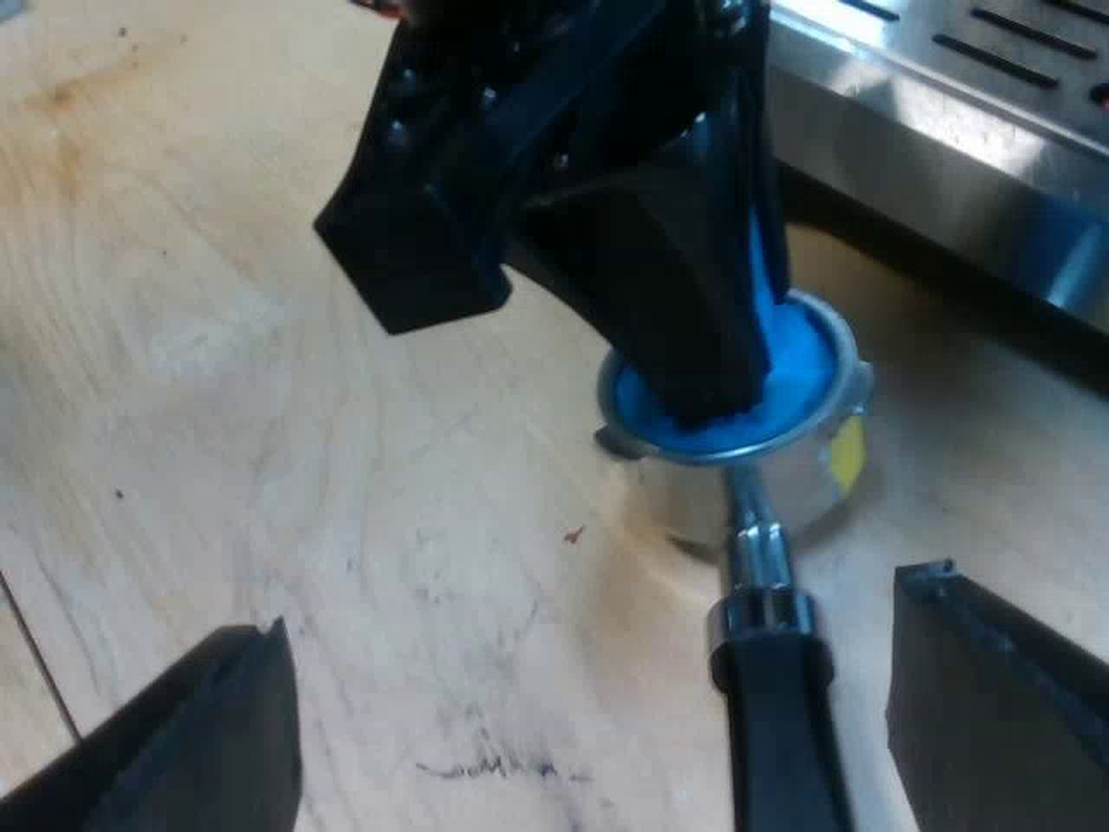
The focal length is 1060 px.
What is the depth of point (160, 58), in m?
0.458
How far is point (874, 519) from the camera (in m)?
0.259
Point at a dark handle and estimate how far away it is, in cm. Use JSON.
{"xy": [771, 676], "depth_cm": 21.0}
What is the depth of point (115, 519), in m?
0.300
